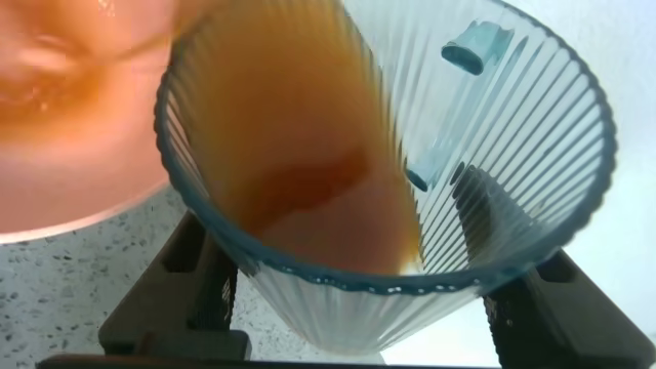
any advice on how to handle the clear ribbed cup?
keep a steady but gentle grip and tilt it slowly so the liquid doesn't spill.
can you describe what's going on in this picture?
a clear ribbed cup with a bluish rim is tilted between dark gripper fingers, with brownish liquid in it. a pink container with some of the same coloured liquid is at the upper left. they're above a speckled grey surface, with a plain white area on the right.
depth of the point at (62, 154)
0.121 m.
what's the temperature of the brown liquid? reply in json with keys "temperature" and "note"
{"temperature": null, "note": "can't tell how hot or cold the liquid is from a photo"}
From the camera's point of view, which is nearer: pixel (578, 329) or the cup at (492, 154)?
Pixel (578, 329).
